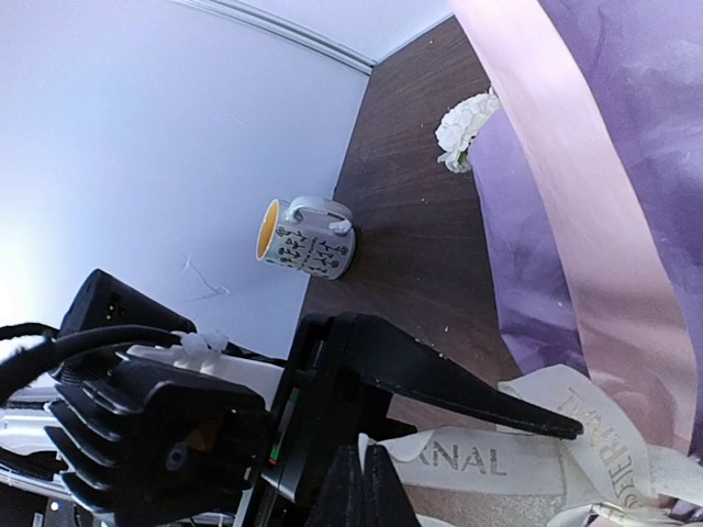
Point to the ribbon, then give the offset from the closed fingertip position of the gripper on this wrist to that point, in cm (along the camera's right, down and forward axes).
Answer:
[483, 462], offset (4.0, 1.1, 1.2)

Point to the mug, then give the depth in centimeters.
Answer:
(309, 245), 48.1 centimeters

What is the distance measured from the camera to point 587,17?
9.4 centimetres

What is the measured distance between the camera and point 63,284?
51.5 centimetres

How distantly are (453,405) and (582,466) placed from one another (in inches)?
2.44

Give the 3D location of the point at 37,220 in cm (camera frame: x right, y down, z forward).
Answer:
(-55.9, -7.2, 48.3)

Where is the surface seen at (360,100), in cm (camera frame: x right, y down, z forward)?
(0.8, -33.3, 72.4)

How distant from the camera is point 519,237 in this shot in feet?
0.521

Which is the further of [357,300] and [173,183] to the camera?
[173,183]

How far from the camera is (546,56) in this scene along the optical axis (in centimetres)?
7.2

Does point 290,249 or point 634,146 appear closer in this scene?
point 634,146

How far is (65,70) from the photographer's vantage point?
0.469 metres

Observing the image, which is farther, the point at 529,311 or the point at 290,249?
the point at 290,249

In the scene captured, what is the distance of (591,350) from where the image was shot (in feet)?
0.417

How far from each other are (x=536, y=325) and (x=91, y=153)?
69.1cm

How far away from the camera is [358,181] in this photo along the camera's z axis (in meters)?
0.566

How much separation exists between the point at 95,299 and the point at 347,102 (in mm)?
685

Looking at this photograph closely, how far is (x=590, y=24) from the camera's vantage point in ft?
0.311
